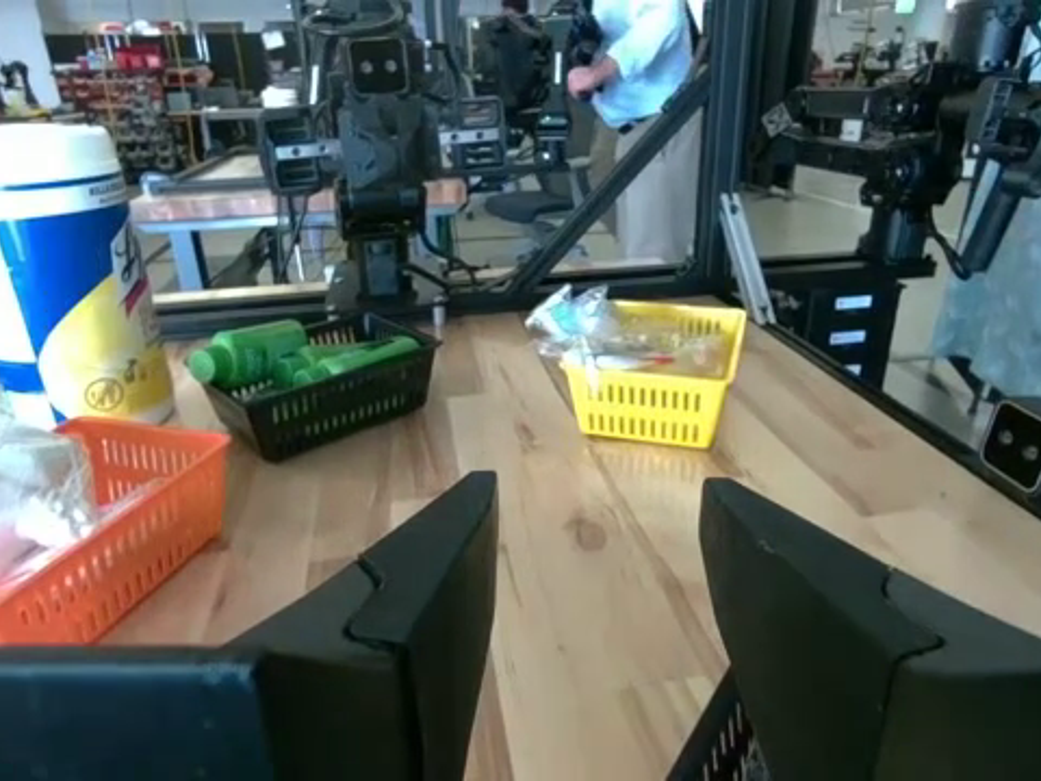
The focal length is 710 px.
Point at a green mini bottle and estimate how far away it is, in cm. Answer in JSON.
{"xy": [233, 365], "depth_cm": 46.9}
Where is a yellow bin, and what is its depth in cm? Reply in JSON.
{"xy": [647, 408], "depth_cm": 46.5}
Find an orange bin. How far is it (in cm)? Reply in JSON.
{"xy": [83, 593], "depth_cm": 30.9}
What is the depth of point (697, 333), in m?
0.572
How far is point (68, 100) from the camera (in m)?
4.277
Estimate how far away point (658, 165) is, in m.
0.782
